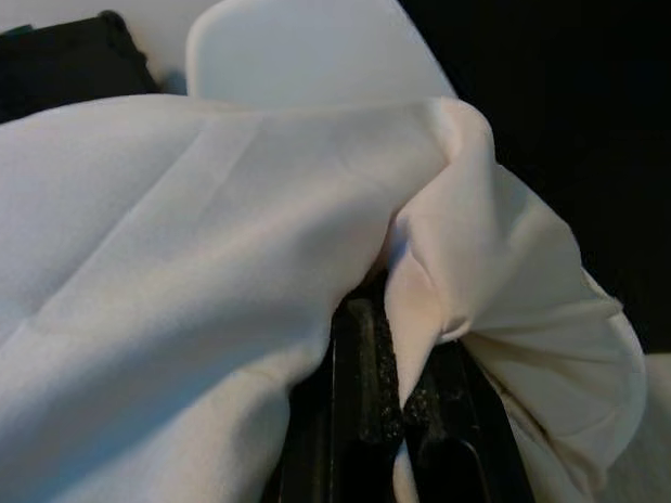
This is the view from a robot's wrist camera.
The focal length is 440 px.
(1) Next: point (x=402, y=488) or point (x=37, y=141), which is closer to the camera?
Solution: Point (x=402, y=488)
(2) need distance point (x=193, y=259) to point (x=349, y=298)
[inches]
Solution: Approximately 1.1 inches
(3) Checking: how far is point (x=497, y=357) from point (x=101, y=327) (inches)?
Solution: Approximately 3.0 inches
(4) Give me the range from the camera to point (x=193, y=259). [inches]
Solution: Approximately 2.9 inches
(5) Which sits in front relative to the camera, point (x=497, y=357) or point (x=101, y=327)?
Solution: Point (x=101, y=327)
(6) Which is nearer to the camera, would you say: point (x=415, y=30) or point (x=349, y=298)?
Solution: Point (x=349, y=298)
